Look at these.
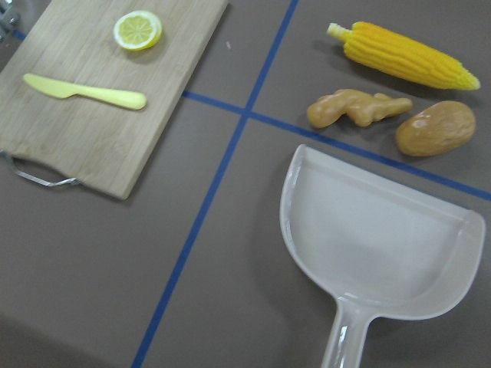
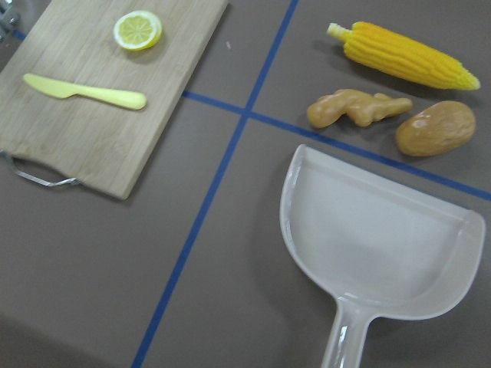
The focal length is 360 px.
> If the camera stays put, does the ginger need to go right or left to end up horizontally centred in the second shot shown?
Left.
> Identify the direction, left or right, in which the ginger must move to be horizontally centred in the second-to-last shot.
Left.
